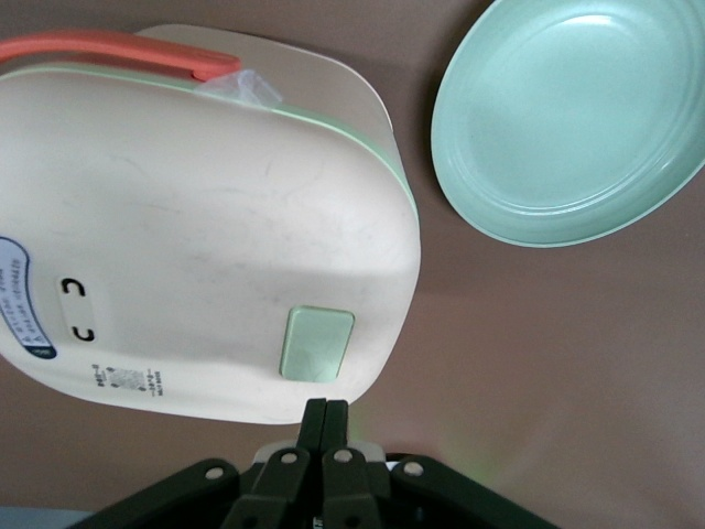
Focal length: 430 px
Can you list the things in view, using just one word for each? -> Appliance, plate, gripper, table
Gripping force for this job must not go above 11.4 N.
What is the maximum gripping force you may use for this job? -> 11.4 N
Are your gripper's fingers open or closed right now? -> They look closed.
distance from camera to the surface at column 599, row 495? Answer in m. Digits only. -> 0.65
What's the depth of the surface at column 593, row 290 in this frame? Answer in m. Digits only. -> 0.40
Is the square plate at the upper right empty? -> It's empty, but it's round, not square.
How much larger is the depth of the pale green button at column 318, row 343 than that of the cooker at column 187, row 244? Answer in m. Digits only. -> 0.03
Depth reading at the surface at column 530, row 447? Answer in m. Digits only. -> 0.57
